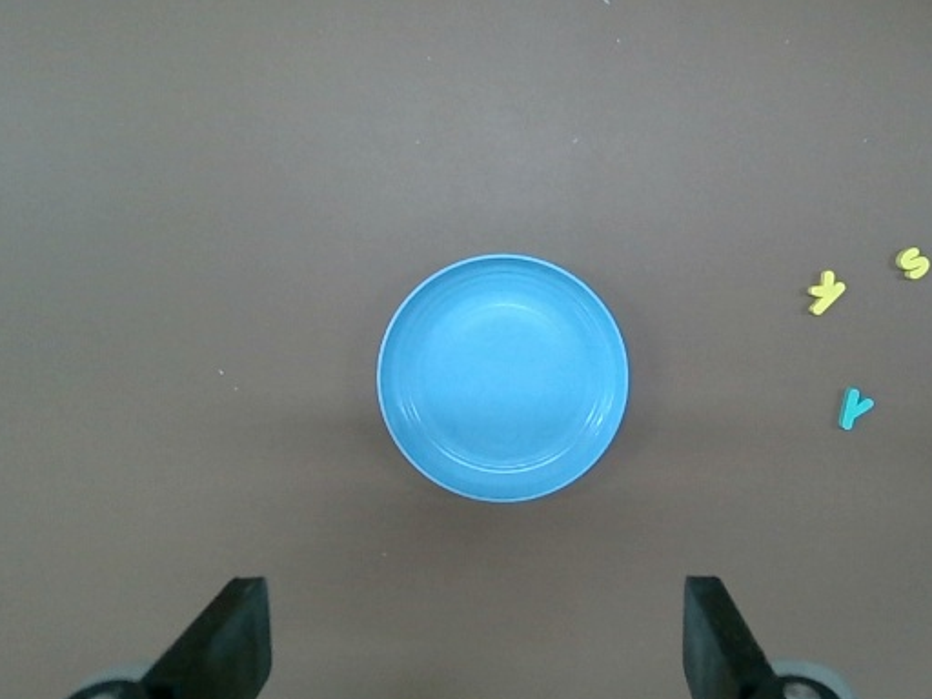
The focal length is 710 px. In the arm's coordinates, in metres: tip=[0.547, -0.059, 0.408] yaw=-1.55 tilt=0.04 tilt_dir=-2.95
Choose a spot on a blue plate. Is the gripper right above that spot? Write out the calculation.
Blue plate: at (503, 354)
Going straight down, the gripper lands at: (507, 341)
Offset right in the picture ~ -0.003 m
Offset up in the picture ~ -0.010 m
Picture right, in the arm's axes = (cos(yaw), sin(yaw)) = (cos(-1.55), sin(-1.55)) = (0.021, -1.000)
Picture up, in the arm's axes = (-sin(yaw), cos(yaw)) = (1.000, 0.021)
Move = offset right * picture right + offset up * picture up = -0.003 * (0.021, -1.000) + (-0.010) * (1.000, 0.021) = (-0.010, 0.003) m
New position = tip + move = (0.547, -0.059) + (-0.010, 0.003) = (0.537, -0.056) m
Distance to move = sqrt((-0.010)**2 + 0.003**2) = 0.010 m
Lined up (within 0.02 m)? 0.010 < 0.02, so yes
